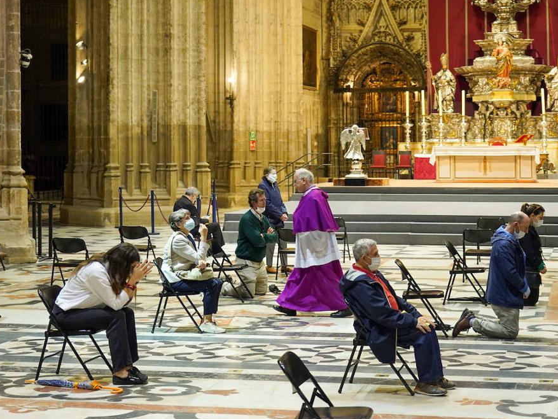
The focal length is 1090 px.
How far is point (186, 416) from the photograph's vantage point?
7.29 m

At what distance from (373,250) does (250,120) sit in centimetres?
2131

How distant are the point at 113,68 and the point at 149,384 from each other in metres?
16.5

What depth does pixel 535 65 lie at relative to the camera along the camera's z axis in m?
32.8

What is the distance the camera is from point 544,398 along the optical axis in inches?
304

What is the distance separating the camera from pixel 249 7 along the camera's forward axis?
96.1 feet

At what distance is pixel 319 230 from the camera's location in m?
11.7

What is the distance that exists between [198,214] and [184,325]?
512cm

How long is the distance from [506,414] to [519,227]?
129 inches

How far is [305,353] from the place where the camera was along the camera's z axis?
31.4 ft

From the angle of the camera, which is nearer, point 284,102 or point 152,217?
point 152,217

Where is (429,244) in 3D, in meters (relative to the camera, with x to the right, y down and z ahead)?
(2.71, 0.64, 19.70)

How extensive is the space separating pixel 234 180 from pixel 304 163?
8.64 feet

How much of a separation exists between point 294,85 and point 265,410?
24.1m

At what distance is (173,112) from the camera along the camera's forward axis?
25054 mm

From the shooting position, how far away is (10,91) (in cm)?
1717

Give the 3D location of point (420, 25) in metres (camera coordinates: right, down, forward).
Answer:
(4.50, -5.87, 35.00)

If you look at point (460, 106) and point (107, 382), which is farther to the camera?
point (460, 106)

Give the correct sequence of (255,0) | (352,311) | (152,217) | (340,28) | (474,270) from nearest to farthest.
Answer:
(352,311) → (474,270) → (152,217) → (255,0) → (340,28)

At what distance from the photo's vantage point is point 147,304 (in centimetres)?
1254

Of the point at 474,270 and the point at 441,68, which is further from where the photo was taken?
the point at 441,68

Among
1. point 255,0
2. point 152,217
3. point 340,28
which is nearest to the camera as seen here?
point 152,217

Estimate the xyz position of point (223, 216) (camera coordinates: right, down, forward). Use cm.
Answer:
(-130, 17, 2563)
